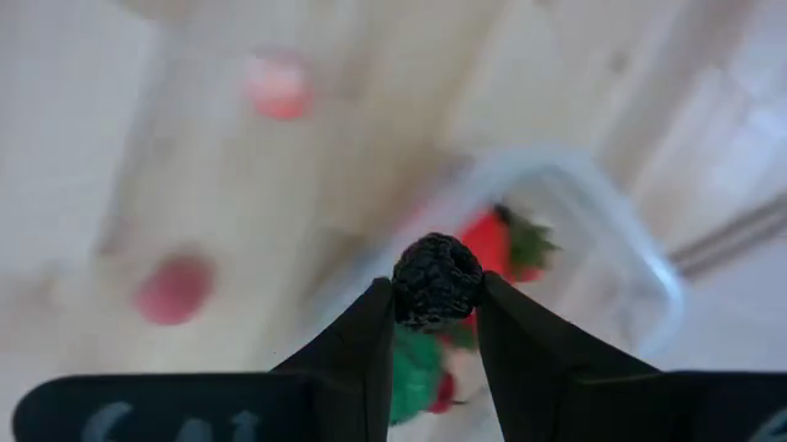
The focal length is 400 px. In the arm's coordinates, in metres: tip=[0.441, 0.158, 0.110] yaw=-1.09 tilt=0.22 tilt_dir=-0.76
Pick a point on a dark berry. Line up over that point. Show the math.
Dark berry: pixel (438, 281)
Spot straight below the gripper: (434, 293)
Error right in the picture ≈ -0.002 m
Error up in the picture ≈ 0.007 m
Picture right, in the arm's axes = (cos(yaw), sin(yaw)) = (cos(-1.09), sin(-1.09)) = (0.462, -0.887)
Picture up, in the arm's axes = (-sin(yaw), cos(yaw)) = (0.887, 0.462)
Move = error right × picture right + error up × picture up = -0.002 × (0.462, -0.887) + 0.007 × (0.887, 0.462) = (0.005, 0.005) m
Goal = tip + move = (0.441, 0.158) + (0.005, 0.005) = (0.446, 0.163) m
Length of the move = √(0.005² + 0.005²) = 0.007 m
Already lined up (within 0.02 m)? 0.007 < 0.02, so yes
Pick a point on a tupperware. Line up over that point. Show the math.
Tupperware: pixel (615, 233)
Spot straight below the gripper: (434, 293)
Error right in the picture ≈ 0.154 m
Error up in the picture ≈ -0.027 m (as if seen from straight overhead; perspective puts the point's pixel above the landing spot)
Picture right, in the arm's axes = (cos(yaw), sin(yaw)) = (cos(-1.09), sin(-1.09)) = (0.462, -0.887)
Picture up, in the arm's axes = (-sin(yaw), cos(yaw)) = (0.887, 0.462)
Move = error right × picture right + error up × picture up = 0.154 × (0.462, -0.887) + (-0.027) × (0.887, 0.462) = (0.047, -0.149) m
Goal = tip + move = (0.441, 0.158) + (0.047, -0.149) = (0.488, 0.009) m
Length of the move = √(0.047² + (-0.149)²) = 0.156 m
Already lined up (within 0.02 m)? 0.156 ≥ 0.02, so no
